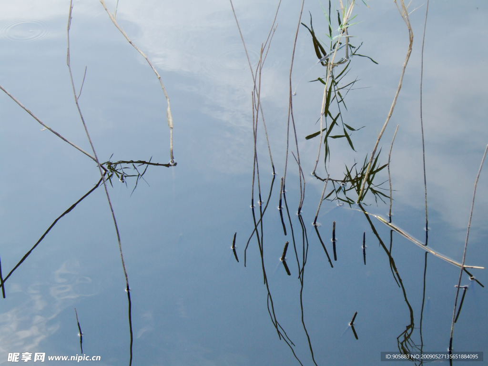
Give me a length estimate for the thin brown stem at pixel (389, 174). Measure in m. Reply in plain English.

The actual length of the thin brown stem at pixel (389, 174) is close to 0.31 meters.

How far is the thin brown stem at pixel (389, 174) from me, looking through this camera, in m? Reply in plain English.

The z-distance from the camera to the thin brown stem at pixel (389, 174) is 1.49 meters.

